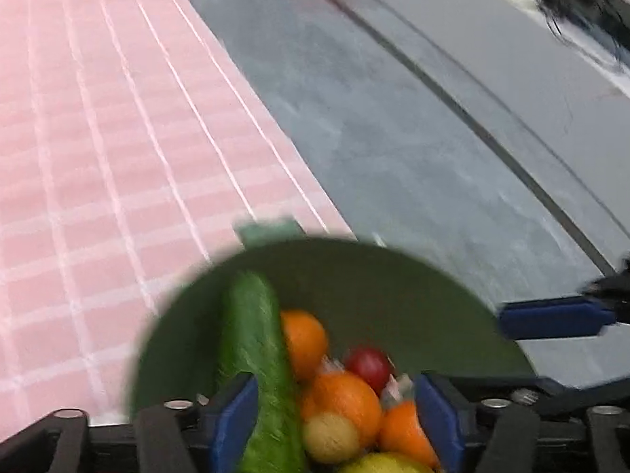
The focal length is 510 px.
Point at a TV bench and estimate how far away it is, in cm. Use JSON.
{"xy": [481, 24], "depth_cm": 147.9}
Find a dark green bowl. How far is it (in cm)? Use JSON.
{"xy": [402, 284], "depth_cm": 28.0}
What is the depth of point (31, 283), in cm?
28.1
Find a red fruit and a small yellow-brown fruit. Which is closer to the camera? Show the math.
Red fruit: pixel (368, 365), depth ≈ 28.5 cm
Small yellow-brown fruit: pixel (330, 437), depth ≈ 22.1 cm
Comparison: 22.1 < 28.5
Closer to the camera: small yellow-brown fruit
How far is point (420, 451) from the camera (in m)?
0.243
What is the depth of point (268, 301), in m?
0.235
